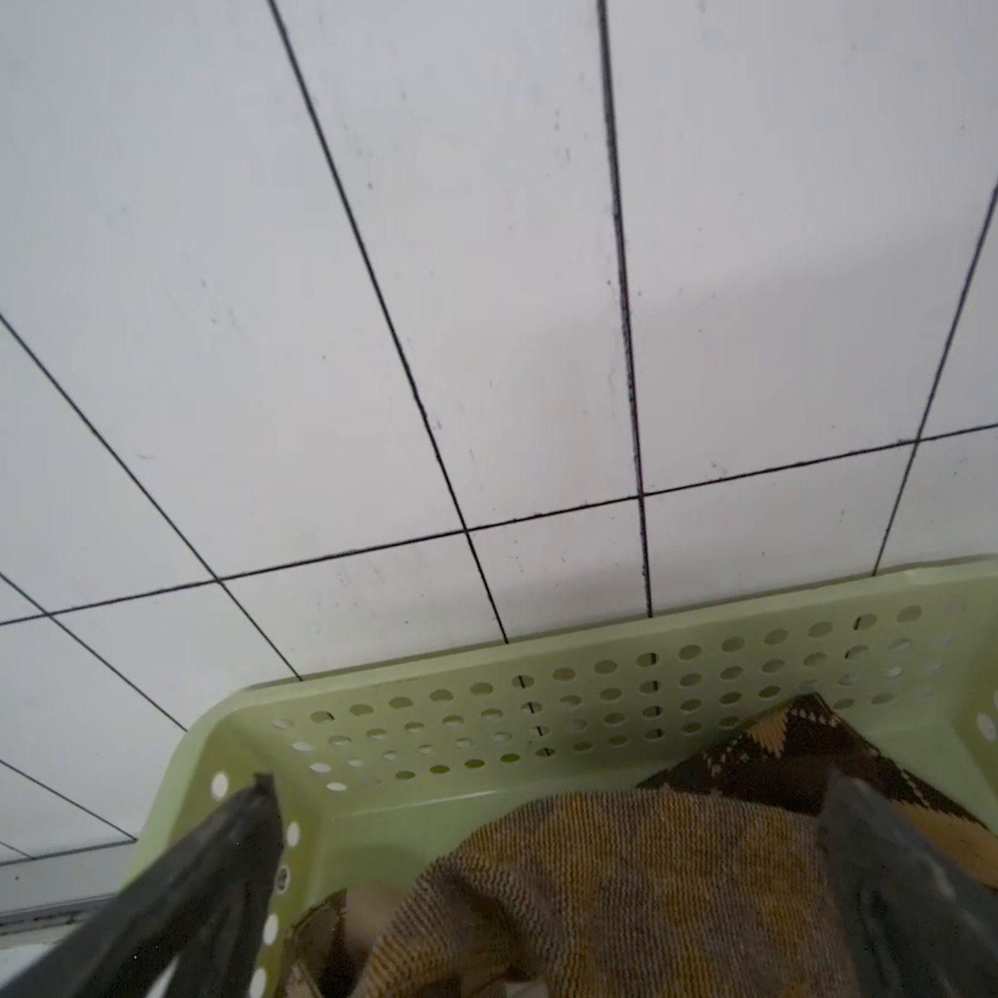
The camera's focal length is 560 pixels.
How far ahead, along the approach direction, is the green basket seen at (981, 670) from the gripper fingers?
About 9.5 centimetres.
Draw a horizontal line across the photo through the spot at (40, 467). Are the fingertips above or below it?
Below.
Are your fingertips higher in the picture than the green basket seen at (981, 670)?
No.
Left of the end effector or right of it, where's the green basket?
Right.
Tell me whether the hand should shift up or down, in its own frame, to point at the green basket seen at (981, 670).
Down.
